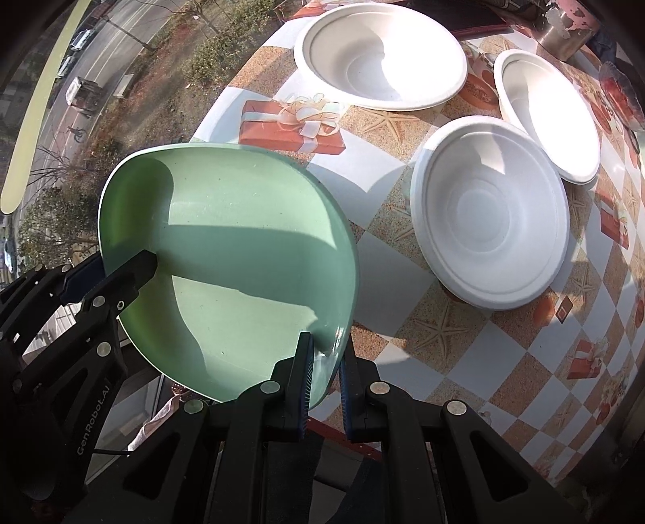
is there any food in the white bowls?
No, the white bowls are empty.
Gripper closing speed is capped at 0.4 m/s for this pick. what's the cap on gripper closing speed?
0.4 m/s
how far apart the surface at (469, 323) and the table at (503, 362)
Approximately 5.5 cm.
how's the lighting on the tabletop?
Bright sunlight with hard shadows
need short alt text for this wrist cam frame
Gripper at a green dish beside white bowls
